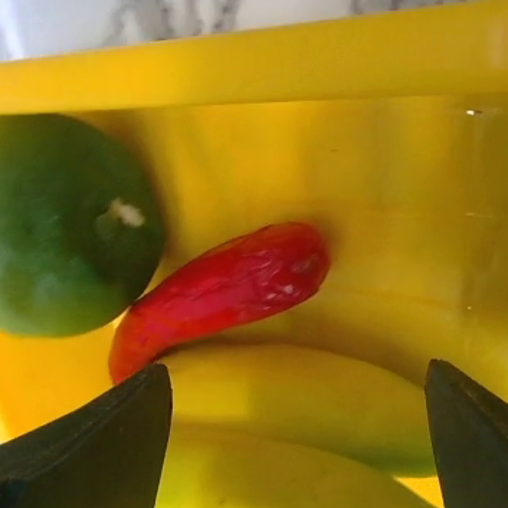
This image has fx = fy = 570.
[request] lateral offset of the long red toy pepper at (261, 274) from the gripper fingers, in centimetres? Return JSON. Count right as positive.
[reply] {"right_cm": -1.0}
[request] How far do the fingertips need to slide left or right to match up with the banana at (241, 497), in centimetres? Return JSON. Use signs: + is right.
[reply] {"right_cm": -1.5}
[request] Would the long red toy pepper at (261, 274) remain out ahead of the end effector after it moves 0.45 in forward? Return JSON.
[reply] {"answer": true}
